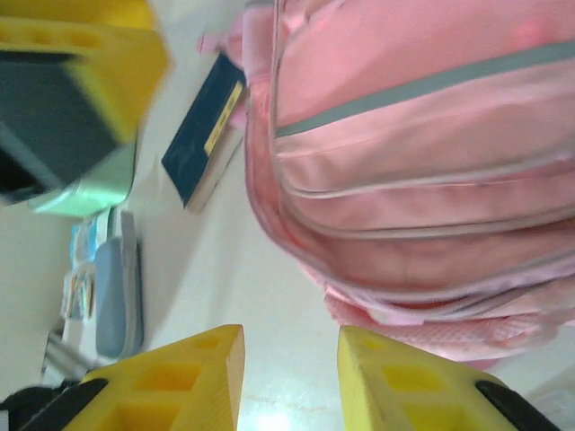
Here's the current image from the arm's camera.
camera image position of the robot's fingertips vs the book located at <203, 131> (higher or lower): Lower.
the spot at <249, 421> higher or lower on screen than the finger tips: Lower.
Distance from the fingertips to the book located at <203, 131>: 41cm.
